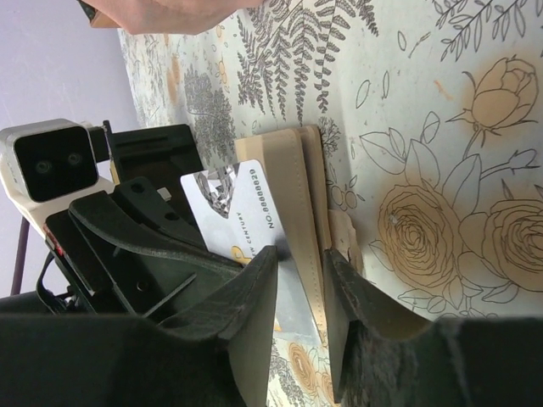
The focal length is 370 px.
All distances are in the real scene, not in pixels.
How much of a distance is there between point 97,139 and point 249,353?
0.219 metres

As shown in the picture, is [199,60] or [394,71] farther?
[199,60]

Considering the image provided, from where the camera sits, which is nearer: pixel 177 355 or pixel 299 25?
pixel 177 355

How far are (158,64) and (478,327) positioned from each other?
0.489 meters

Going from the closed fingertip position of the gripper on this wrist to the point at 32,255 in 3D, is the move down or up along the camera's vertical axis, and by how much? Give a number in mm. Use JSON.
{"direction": "down", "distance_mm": 83}

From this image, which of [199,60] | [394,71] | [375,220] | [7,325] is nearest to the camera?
[7,325]

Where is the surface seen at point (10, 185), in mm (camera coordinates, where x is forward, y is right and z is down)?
(240, -161, -11)

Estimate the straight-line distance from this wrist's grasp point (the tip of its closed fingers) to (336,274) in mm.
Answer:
43

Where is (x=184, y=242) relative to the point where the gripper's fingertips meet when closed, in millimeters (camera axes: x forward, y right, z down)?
(51, -58, 1)

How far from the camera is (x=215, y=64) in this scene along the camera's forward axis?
0.276m

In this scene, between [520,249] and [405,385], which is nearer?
[405,385]

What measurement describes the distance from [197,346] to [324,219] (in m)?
0.135

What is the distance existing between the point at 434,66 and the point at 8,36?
2.711 feet

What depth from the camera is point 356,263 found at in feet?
0.549

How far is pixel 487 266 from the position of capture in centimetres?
10.4

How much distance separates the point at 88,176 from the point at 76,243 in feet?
0.185

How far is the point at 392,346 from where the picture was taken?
4.2 centimetres

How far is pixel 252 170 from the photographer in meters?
0.141

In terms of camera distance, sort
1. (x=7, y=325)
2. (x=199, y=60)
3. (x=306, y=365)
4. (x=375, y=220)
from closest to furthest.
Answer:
(x=7, y=325), (x=375, y=220), (x=306, y=365), (x=199, y=60)

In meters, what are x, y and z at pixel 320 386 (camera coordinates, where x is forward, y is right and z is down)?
(0.240, 0.033, 0.122)

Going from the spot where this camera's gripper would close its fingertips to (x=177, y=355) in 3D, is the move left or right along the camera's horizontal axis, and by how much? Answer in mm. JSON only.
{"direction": "left", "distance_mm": 23}

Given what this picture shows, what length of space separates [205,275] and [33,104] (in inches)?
28.35

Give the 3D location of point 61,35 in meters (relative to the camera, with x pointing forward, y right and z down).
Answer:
(0.725, -0.394, -0.318)

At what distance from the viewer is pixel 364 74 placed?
0.442 feet

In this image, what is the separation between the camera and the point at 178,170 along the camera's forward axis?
368 mm

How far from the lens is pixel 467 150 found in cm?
10.2

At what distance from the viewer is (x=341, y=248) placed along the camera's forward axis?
174 mm
